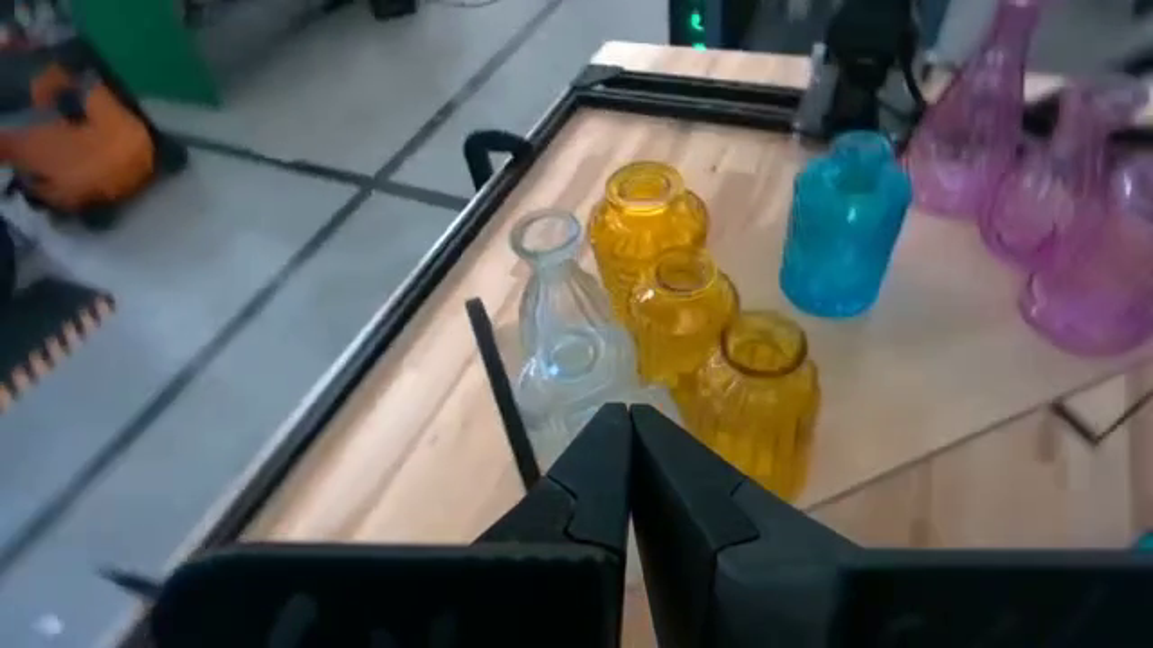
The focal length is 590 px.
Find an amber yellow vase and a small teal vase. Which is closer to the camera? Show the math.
Amber yellow vase: at (750, 395), depth ≈ 25.3 cm
Small teal vase: at (854, 188), depth ≈ 31.6 cm
Depths: 25.3 < 31.6
Closer to the camera: amber yellow vase
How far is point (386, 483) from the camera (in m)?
0.515
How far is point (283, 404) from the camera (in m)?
1.675
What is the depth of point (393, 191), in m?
2.238
